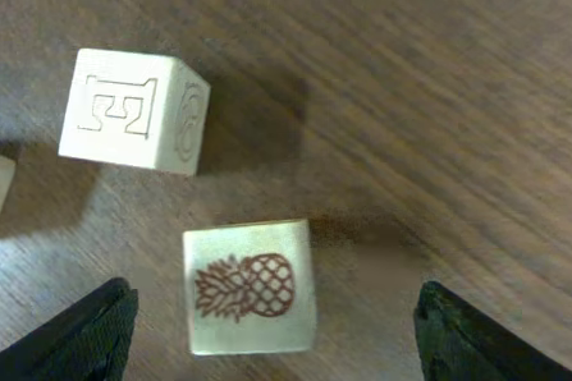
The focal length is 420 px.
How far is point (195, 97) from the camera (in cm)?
12.6
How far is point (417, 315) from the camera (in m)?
0.095
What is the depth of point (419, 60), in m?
0.131
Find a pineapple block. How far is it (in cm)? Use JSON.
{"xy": [248, 287], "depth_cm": 9.9}
